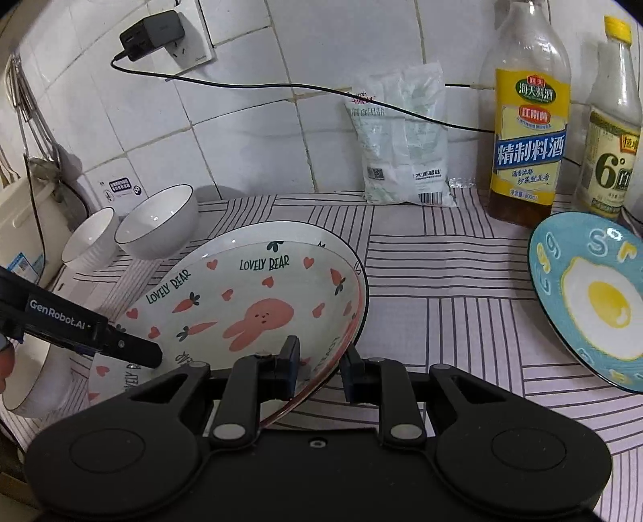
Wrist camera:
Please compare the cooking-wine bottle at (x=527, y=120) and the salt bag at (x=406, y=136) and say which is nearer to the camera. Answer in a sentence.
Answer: Comparing how far the cooking-wine bottle at (x=527, y=120) and the salt bag at (x=406, y=136) are from the camera, the nearer is the cooking-wine bottle.
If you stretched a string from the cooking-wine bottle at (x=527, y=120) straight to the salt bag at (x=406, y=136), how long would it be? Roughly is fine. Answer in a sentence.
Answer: distance from the cooking-wine bottle at (x=527, y=120) to the salt bag at (x=406, y=136) is roughly 12 cm
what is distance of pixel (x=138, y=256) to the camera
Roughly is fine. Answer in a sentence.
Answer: In this image, the depth of pixel (x=138, y=256) is roughly 30 cm.
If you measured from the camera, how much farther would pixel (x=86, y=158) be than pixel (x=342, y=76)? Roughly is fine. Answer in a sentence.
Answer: Compared with pixel (x=342, y=76), pixel (x=86, y=158) is farther from the lens by 13 cm.
